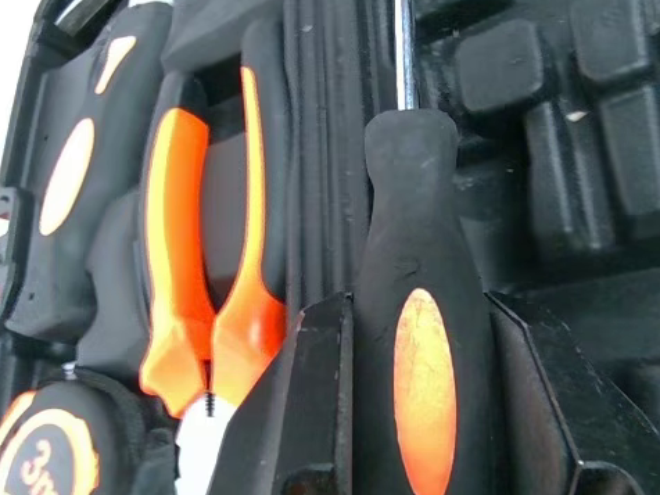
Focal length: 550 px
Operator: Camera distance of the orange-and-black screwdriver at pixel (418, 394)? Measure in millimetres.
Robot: 71 millimetres
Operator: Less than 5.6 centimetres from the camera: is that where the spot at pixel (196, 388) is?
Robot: No
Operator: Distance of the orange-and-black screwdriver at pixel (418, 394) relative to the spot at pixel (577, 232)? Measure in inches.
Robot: 1.7 inches
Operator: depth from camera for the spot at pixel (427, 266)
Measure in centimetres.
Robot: 8.0 centimetres
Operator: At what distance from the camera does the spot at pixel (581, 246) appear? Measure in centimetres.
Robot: 9.1 centimetres
